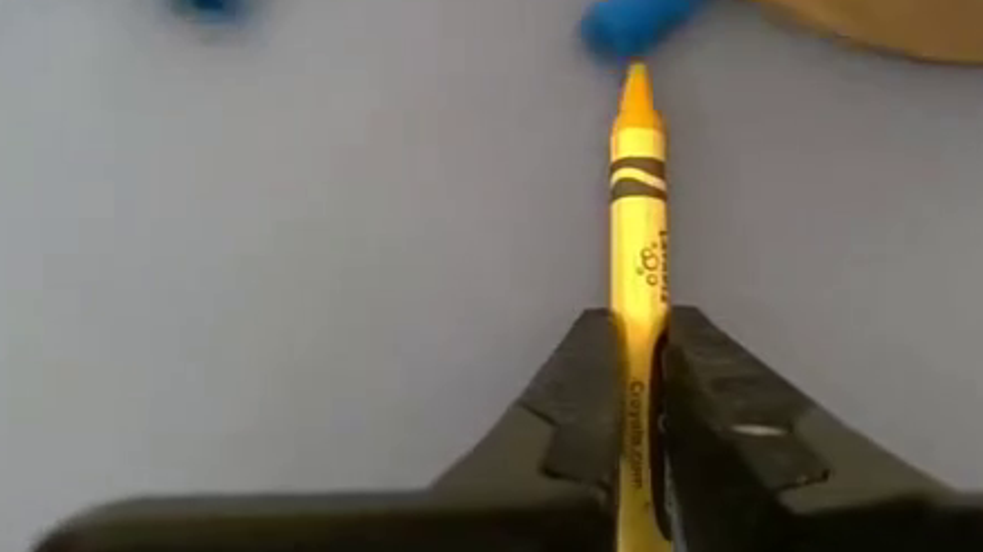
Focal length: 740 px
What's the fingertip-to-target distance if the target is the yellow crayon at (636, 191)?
0.9 inches.
